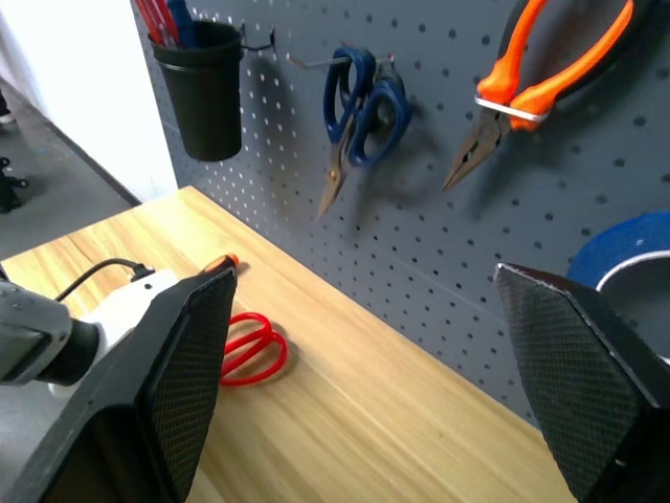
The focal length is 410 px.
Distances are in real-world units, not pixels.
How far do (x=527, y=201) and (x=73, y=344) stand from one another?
1.156ft

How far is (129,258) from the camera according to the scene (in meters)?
0.572

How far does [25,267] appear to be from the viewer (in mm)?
562

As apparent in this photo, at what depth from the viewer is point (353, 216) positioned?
1.517 feet

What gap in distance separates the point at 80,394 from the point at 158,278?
0.330 metres

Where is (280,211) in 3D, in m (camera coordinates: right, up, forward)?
(-0.069, 0.055, 0.573)

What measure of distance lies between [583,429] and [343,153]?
31.0 cm

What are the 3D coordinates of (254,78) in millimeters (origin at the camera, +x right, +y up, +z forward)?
(-83, 191, 453)

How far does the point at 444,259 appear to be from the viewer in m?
0.393

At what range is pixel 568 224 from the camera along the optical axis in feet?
0.916

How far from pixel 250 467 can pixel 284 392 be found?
77mm

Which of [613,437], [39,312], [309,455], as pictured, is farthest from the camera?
[309,455]

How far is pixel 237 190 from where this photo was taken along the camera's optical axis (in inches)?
25.09

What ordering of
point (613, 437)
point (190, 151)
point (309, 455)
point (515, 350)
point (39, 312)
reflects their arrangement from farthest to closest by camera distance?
point (190, 151) → point (309, 455) → point (39, 312) → point (515, 350) → point (613, 437)

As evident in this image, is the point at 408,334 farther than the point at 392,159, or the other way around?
the point at 408,334

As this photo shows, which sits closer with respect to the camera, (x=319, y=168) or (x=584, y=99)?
(x=584, y=99)

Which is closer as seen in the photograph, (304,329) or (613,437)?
(613,437)

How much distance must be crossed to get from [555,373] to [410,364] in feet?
1.226

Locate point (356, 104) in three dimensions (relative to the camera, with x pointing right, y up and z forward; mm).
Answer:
(21, 114, 319)

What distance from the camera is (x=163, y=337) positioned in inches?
2.63

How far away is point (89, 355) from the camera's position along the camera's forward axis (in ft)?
1.041

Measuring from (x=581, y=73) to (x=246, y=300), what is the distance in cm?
40.7

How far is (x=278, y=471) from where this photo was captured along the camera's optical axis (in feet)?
1.162
